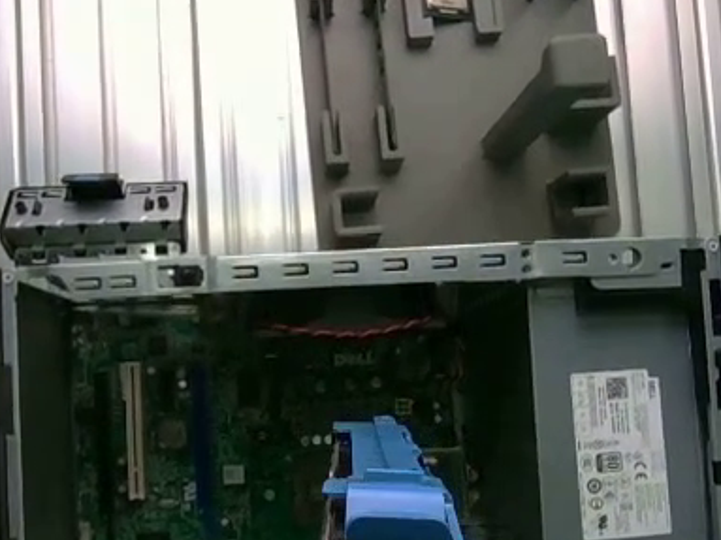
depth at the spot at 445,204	50.6 cm
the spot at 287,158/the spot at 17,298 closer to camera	the spot at 17,298
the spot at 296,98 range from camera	51.8 cm
